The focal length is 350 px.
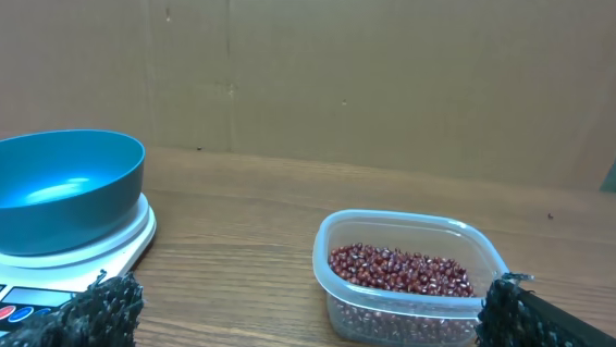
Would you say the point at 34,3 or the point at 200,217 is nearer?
the point at 200,217

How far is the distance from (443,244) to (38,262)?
36.9cm

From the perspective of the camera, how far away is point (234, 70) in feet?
1.90

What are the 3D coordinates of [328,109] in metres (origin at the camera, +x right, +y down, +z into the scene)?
(0.034, -0.108, 0.590)

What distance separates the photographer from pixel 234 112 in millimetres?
612

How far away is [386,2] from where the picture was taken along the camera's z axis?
508mm

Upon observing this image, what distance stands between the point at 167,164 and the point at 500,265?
0.50 metres

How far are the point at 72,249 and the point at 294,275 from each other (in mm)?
207

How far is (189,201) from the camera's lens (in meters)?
0.49

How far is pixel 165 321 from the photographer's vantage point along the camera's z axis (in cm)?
30.8

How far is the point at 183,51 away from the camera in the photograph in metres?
0.57

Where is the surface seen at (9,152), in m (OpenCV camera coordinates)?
(-0.312, -0.022, 0.372)

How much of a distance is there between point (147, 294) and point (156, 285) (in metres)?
0.01

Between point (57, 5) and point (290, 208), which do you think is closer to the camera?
point (290, 208)

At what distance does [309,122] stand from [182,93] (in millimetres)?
224

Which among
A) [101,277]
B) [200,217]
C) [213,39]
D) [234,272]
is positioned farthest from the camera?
[213,39]

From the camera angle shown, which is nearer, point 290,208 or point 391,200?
point 290,208

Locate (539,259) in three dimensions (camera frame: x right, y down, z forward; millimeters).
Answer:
(279, 104, 420)

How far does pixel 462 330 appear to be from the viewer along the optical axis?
10.53 inches

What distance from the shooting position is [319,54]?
552 millimetres

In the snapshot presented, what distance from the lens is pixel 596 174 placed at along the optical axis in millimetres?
587

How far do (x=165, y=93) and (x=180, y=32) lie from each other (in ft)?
0.35

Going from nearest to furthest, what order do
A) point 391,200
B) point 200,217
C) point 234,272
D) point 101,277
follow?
1. point 101,277
2. point 234,272
3. point 200,217
4. point 391,200
